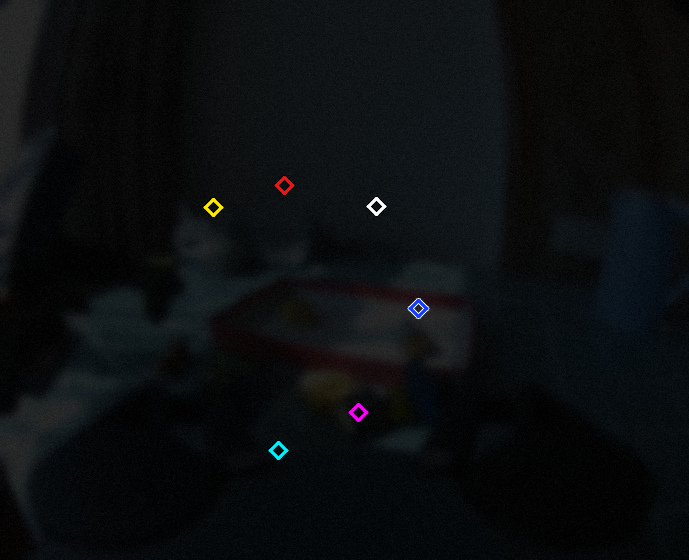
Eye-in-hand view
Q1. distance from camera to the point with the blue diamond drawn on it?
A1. Close to 45.7 cm.

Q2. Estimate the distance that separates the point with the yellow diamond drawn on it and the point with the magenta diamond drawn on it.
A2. The distance is about 115.6 cm.

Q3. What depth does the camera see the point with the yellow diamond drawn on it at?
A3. 118.4 cm.

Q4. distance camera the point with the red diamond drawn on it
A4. Looks like 101.7 cm.

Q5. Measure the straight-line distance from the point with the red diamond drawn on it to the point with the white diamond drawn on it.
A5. The distance is about 32.6 cm.

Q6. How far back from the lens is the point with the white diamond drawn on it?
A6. Around 90.7 cm.

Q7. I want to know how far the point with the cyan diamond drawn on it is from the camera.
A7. It's roughly 23.1 cm from the lens.

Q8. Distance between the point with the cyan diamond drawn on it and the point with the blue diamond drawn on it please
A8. They're about 29.5 cm apart.

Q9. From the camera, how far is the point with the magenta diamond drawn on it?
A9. The depth is 24.0 cm.

